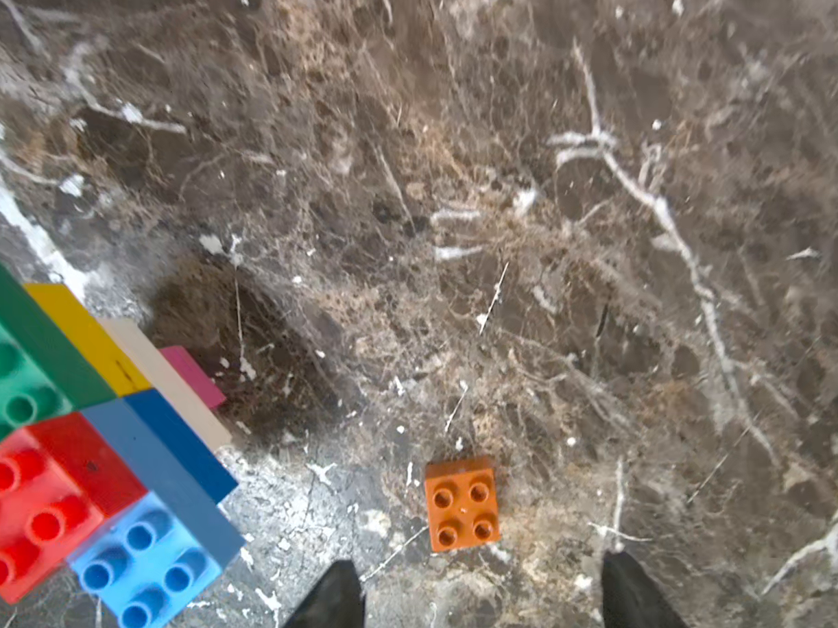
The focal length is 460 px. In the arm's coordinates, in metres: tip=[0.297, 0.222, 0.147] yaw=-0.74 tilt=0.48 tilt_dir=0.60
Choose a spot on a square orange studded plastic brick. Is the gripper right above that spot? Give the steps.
Square orange studded plastic brick: at (457, 482)
Going straight down, the gripper lands at: (451, 433)
Offset right in the image ~ 0.001 m
Offset up in the image ~ -0.016 m
Image right, in the arm's axes = (cos(yaw), sin(yaw)) = (cos(-0.74), sin(-0.74)) = (0.738, -0.674)
Image up, in the arm's axes = (-sin(yaw), cos(yaw)) = (0.674, 0.738)
Move = offset right * image right + offset up * image up = 0.001 * (0.738, -0.674) + (-0.016) * (0.674, 0.738) = (-0.010, -0.012) m
New position = tip + move = (0.297, 0.222) + (-0.010, -0.012) = (0.287, 0.210) m
Length of the move = sqrt((-0.010)**2 + (-0.012)**2) = 0.016 m
Lined up (within 0.02 m)? 0.016 < 0.02, so yes
